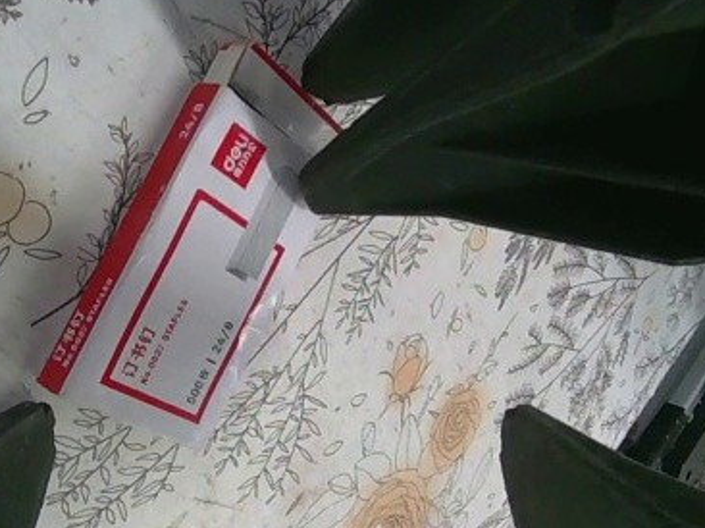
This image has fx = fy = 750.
**Question:** which is nearer, the spot at [515, 8] or the spot at [249, 83]
**Answer:** spot at [515, 8]

**Question:** Between the spot at [316, 505] and the spot at [280, 58], which is at greater depth?
**Answer:** spot at [316, 505]

**Question:** I'm trying to figure out if the spot at [245, 498] or the spot at [224, 345] is closer to the camera. Which?
**Answer:** spot at [224, 345]

